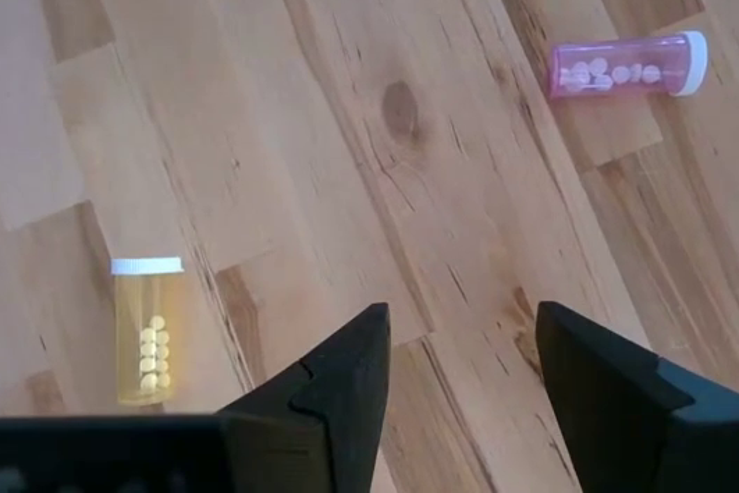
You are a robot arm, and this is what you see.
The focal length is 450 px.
What's the physical length of the pink bottle seen at [628, 64]? Answer: ~6.4 cm
Can I get the width of the pink bottle seen at [628, 64]? Answer: ~2.4 cm
Estimate how far the pink bottle seen at [628, 64] lies from the yellow bottle seen at [149, 333] in the physical scene. Answer: ~25.3 cm
